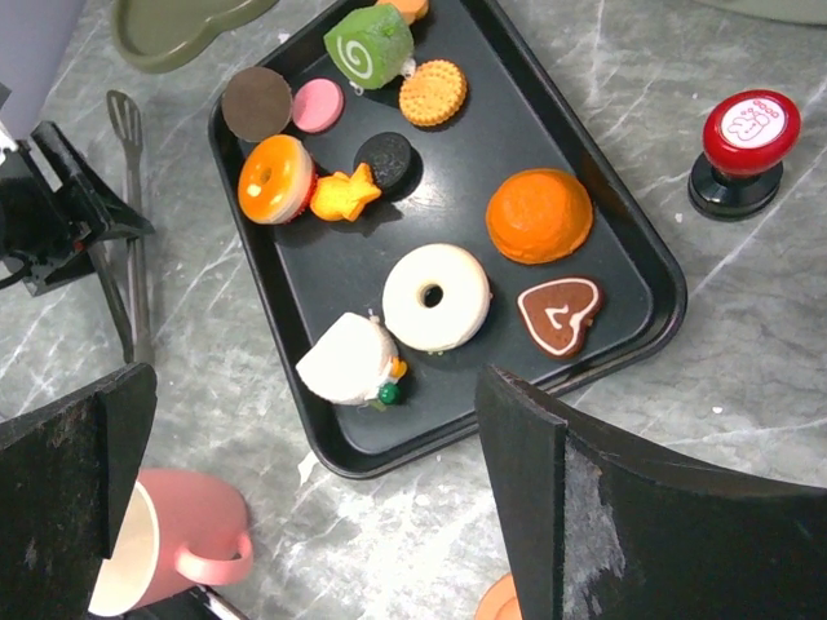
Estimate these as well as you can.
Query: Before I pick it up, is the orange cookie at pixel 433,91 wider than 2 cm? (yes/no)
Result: Yes.
